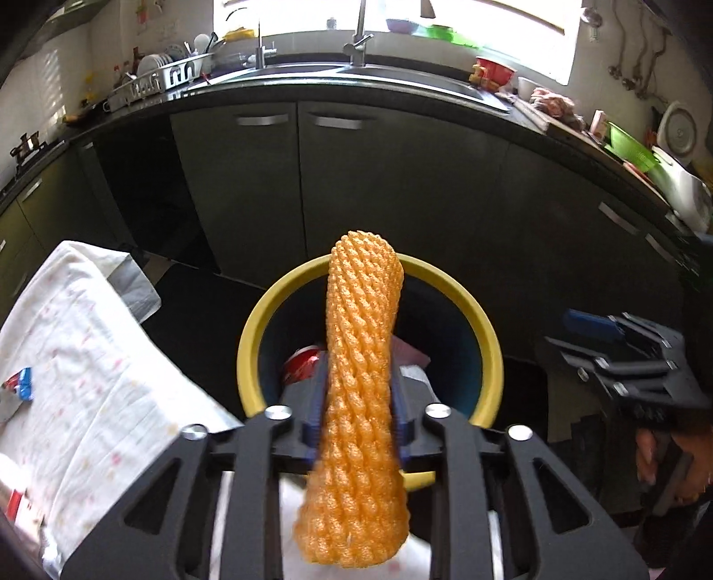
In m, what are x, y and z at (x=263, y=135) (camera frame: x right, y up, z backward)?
(-0.198, 0.345, -0.504)

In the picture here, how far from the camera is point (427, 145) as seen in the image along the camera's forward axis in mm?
433

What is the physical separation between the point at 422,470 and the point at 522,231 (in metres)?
0.576

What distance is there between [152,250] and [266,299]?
1.250m

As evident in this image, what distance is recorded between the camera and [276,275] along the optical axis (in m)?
0.900

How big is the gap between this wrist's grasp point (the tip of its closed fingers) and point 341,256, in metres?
0.055

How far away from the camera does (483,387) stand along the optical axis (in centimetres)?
21.1

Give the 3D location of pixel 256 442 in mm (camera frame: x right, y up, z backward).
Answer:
(-26, -40, -63)

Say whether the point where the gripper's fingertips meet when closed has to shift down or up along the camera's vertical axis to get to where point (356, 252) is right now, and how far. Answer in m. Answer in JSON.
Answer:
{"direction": "up", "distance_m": 0.056}

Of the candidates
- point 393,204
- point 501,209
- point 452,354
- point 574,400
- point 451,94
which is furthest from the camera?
point 574,400

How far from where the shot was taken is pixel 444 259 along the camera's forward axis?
24.85 inches

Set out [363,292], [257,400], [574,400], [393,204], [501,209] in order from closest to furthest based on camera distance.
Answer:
1. [363,292]
2. [257,400]
3. [501,209]
4. [393,204]
5. [574,400]

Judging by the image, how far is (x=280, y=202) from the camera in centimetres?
64.6

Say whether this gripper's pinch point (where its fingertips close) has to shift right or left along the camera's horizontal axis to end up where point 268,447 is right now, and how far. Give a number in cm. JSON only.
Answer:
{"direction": "left", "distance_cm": 2.2}

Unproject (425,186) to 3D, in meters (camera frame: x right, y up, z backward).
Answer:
(0.143, 0.213, -0.502)

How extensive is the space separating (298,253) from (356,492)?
75.3 centimetres

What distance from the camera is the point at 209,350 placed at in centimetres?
86.9

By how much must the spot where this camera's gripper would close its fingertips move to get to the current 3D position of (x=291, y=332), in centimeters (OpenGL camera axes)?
(-6.6, -0.5, -15.2)

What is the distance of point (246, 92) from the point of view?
42.3cm

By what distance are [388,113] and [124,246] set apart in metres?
1.550

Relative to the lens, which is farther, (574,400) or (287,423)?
(574,400)

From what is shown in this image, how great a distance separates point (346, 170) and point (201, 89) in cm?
45.0

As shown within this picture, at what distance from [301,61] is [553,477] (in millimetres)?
1168

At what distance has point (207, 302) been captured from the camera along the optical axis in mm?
987

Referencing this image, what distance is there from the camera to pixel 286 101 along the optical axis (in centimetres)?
43.0

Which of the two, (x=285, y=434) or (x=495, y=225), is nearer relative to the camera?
(x=285, y=434)

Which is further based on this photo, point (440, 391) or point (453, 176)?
point (453, 176)
